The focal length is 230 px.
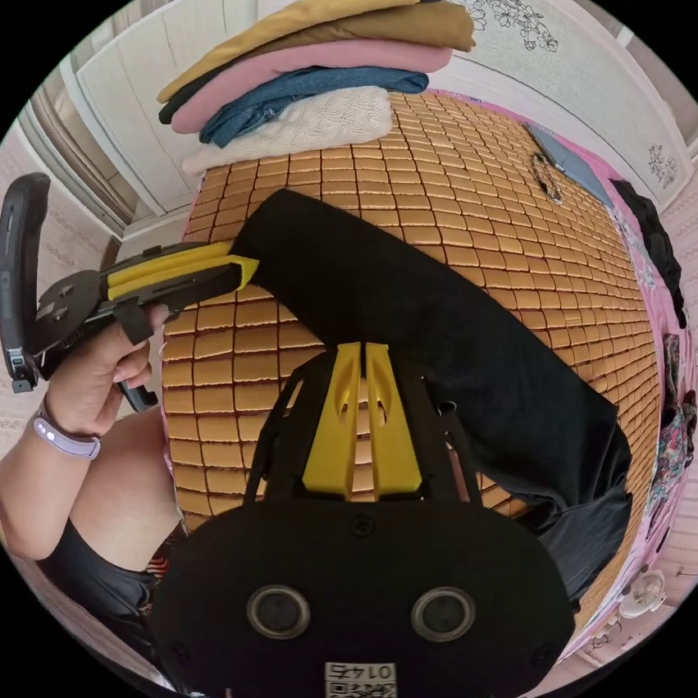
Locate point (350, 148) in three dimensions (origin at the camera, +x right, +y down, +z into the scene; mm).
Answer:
(-2, -217, 195)

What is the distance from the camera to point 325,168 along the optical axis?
0.614 ft

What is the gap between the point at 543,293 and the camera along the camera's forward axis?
167 mm

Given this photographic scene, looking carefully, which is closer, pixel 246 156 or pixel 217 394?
pixel 217 394

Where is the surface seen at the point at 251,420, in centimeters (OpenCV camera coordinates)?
(-6.6, 4.7, 14.4)

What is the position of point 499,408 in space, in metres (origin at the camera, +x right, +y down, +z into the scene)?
(0.108, 0.044, 0.142)

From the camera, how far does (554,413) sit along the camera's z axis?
0.460 ft

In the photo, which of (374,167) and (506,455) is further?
(374,167)

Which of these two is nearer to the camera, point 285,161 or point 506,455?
point 506,455

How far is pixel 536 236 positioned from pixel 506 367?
0.537 feet

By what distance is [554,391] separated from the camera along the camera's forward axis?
0.473 feet

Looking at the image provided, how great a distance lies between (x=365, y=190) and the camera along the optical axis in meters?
0.181

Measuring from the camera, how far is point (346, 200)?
179mm

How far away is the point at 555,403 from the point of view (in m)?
0.142

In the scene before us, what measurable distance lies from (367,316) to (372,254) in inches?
1.92

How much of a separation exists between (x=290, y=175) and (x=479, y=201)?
0.632 ft

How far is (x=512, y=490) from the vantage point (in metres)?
0.130

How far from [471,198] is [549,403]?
208mm

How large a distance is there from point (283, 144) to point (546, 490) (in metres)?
0.405

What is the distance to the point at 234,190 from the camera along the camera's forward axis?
0.183m

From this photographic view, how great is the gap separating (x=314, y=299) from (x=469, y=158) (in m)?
0.266
